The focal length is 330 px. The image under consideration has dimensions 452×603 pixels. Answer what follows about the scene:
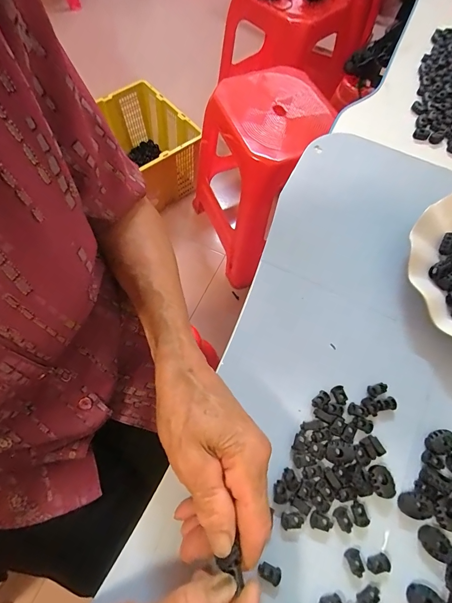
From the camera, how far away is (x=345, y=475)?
0.246 m

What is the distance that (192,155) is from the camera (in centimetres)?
111.9

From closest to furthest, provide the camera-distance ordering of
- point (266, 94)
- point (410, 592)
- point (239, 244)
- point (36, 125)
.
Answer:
point (36, 125)
point (410, 592)
point (266, 94)
point (239, 244)

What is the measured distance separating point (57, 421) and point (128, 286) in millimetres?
145

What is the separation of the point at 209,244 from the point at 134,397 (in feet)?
2.986

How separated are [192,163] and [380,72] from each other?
613 mm

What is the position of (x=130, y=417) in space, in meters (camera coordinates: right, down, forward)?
(-0.104, 0.127, 0.356)

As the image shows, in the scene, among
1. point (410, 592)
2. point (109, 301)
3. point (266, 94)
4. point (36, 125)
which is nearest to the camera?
point (36, 125)

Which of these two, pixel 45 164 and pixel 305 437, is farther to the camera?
pixel 305 437

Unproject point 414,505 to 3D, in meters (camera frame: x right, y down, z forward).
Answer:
(0.137, 0.148, 0.239)

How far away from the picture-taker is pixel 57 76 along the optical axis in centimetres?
20.3

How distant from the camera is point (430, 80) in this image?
0.532 metres

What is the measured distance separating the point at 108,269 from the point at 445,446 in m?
0.332

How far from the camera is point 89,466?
347 millimetres

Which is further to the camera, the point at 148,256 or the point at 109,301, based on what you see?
the point at 109,301

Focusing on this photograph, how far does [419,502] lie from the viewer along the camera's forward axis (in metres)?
0.239

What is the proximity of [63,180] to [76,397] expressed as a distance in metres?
0.207

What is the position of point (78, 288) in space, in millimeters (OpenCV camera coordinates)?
(-117, -10, 258)

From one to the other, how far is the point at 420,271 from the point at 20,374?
342 mm

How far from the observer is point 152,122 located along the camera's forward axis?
1.269 metres

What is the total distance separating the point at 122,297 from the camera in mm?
355

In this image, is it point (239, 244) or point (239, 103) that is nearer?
point (239, 103)

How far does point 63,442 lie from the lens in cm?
33.4
